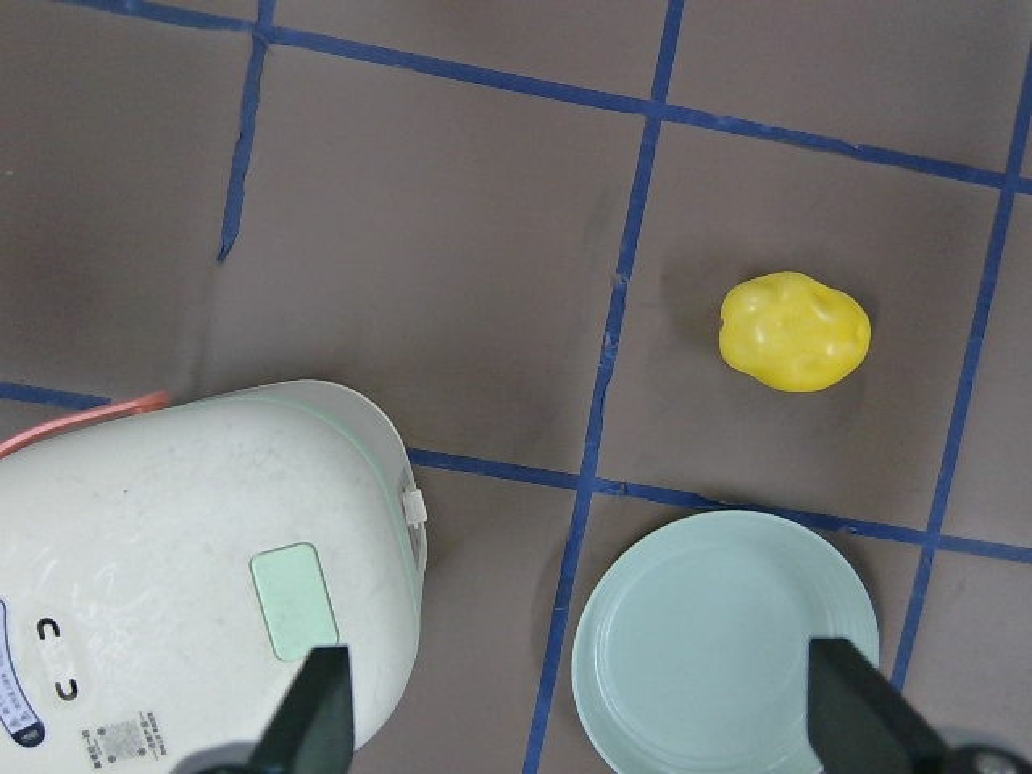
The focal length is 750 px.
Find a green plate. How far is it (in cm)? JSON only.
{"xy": [700, 621], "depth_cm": 49.1}
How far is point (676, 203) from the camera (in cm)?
47.2
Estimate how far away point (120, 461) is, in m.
0.286
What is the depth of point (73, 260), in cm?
45.4
